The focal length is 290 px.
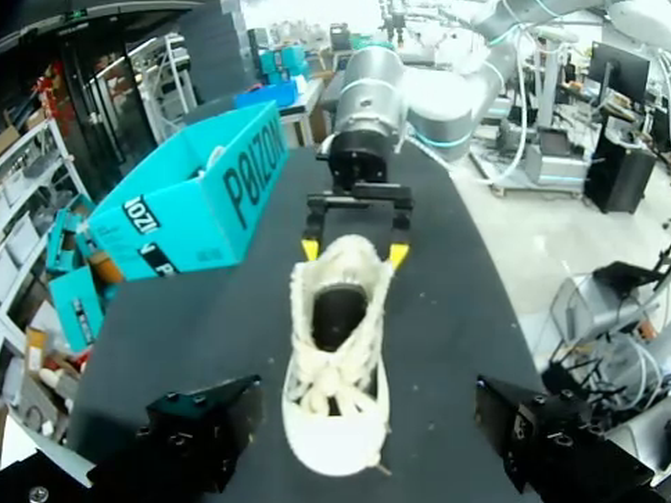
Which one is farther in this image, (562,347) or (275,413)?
(562,347)

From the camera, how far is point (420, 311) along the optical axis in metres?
0.328

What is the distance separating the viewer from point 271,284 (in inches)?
15.97

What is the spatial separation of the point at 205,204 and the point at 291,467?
1.089ft

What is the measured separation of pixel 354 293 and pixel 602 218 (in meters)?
2.117

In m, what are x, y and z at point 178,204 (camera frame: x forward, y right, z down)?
(0.366, -0.221, -0.070)

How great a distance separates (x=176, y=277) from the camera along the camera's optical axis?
1.512ft

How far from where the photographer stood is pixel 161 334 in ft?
1.225

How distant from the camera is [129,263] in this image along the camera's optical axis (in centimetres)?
45.3

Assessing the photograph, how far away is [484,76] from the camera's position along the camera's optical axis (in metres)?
0.379

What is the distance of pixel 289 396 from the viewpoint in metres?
0.232

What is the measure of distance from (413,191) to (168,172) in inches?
22.52

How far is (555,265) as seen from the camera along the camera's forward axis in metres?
1.185

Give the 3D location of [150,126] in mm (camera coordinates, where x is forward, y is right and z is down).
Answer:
(3016, -2438, -1666)

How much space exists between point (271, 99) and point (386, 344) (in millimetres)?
1406

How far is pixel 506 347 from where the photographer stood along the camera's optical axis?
0.269m

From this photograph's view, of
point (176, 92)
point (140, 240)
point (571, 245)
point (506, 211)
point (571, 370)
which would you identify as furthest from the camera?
point (176, 92)

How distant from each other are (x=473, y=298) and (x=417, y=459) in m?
0.201

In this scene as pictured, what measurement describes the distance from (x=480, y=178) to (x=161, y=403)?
214.5 cm

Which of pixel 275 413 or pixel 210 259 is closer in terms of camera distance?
pixel 275 413

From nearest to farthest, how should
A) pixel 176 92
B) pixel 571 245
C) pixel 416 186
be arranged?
pixel 416 186 → pixel 571 245 → pixel 176 92

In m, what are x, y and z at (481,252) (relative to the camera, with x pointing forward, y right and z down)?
(0.378, 0.205, -0.001)

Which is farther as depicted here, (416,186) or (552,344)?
(552,344)
